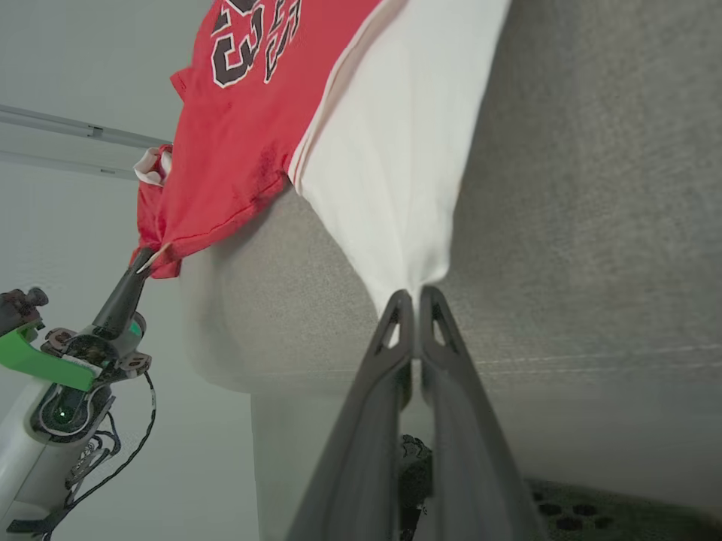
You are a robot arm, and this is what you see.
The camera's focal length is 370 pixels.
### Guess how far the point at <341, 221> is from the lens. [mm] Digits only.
153

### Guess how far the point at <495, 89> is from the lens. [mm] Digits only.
109

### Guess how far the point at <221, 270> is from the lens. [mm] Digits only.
377

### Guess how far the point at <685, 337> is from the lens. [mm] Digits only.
83

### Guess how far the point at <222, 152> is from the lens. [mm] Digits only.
304

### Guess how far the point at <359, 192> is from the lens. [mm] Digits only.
146

